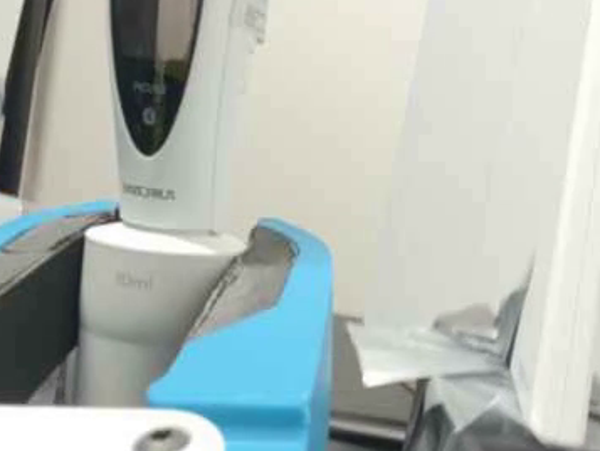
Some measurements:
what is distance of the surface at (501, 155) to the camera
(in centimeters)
43.0 centimeters
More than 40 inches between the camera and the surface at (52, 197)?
yes
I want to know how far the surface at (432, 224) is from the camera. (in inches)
19.9 inches
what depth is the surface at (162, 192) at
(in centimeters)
12.6 centimeters
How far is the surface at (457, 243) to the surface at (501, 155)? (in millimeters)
67 millimeters
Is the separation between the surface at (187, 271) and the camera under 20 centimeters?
yes
